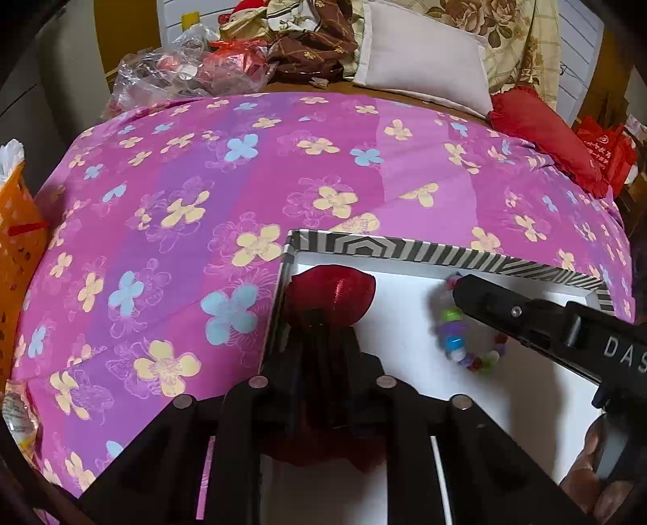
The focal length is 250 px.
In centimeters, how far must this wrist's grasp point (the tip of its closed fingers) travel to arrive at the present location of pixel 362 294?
3.1

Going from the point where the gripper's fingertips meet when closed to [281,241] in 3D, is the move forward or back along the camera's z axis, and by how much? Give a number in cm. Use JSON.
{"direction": "forward", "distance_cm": 4.7}

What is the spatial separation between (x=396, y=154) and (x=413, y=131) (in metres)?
0.078

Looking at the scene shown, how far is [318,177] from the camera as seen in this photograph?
22.0cm

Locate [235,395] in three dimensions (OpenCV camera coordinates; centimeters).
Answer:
(-2.8, 4.0, 7.0)

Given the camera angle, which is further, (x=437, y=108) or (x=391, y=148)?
(x=437, y=108)

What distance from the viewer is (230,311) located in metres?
0.147

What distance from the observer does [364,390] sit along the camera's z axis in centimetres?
7.5

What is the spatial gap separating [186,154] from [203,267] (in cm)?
17.9

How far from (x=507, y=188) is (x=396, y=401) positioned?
0.301m

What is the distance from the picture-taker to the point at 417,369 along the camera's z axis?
5.18 inches

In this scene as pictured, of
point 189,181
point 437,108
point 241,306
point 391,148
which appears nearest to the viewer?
point 241,306

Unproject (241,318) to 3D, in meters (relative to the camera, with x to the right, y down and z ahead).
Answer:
(-0.051, 0.029, 0.145)

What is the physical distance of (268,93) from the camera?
35.3cm

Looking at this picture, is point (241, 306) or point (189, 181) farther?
point (189, 181)

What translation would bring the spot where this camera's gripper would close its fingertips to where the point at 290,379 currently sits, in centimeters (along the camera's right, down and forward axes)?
(-1.2, 0.3, -4.9)

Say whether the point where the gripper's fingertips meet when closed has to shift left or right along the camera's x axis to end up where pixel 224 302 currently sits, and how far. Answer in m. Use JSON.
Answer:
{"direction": "left", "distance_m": 0.064}

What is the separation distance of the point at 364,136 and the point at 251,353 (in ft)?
0.879

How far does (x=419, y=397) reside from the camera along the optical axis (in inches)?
2.71

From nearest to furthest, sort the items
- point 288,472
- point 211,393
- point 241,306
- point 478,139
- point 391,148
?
point 288,472 → point 211,393 → point 241,306 → point 391,148 → point 478,139

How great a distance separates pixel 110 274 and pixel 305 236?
0.176m

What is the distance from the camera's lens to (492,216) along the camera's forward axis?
0.207 m

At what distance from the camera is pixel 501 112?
1.423 feet

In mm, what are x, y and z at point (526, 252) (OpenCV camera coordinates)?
(207, -19, 191)

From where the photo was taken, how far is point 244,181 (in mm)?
213

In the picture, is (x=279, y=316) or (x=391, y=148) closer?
(x=279, y=316)

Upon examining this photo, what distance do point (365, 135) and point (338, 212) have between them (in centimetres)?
14.3
